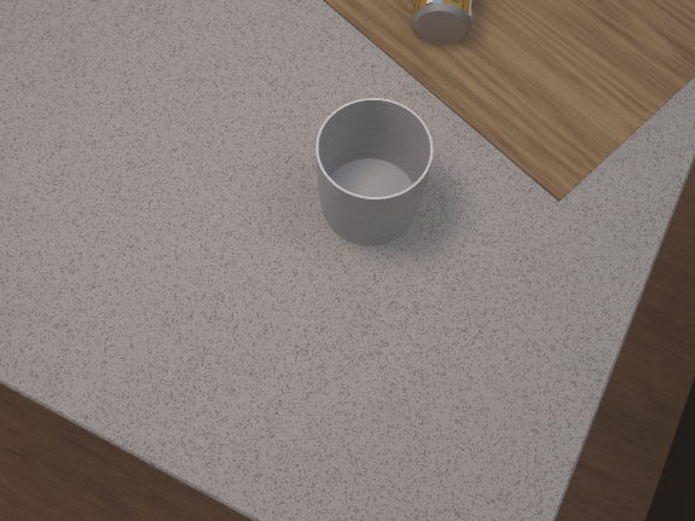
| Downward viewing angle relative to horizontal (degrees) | 67 degrees |
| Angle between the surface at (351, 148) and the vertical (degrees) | 3 degrees |
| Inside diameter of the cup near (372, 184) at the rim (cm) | 8.2 cm |
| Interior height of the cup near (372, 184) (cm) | 8.1 cm |
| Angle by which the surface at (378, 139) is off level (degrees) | 88 degrees |
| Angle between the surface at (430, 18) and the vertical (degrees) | 1 degree |
